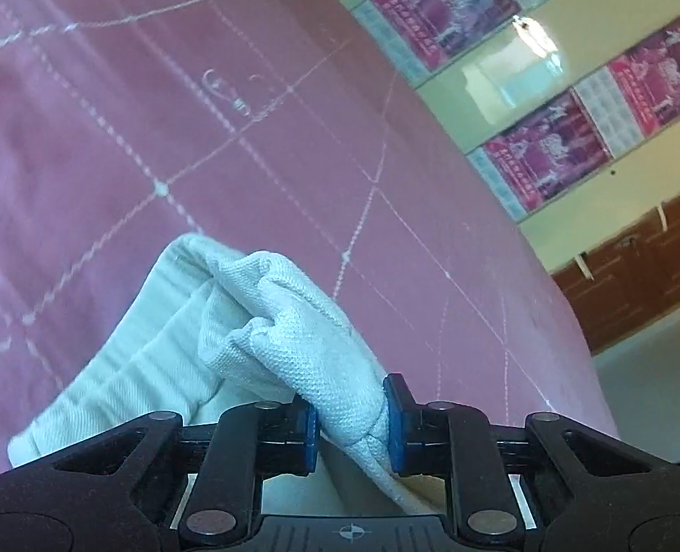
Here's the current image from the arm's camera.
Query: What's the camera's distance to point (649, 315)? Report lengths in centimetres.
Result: It's roughly 280.8 centimetres from the lens.
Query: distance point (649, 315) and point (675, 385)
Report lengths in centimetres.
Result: About 53.2 centimetres, straight-line.
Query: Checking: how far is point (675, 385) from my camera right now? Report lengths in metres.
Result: 2.516 metres, roughly.
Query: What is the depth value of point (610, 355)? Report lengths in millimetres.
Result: 3045 millimetres, roughly.
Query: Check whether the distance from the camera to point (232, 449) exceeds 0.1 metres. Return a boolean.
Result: False
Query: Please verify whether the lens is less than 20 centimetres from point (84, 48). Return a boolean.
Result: False
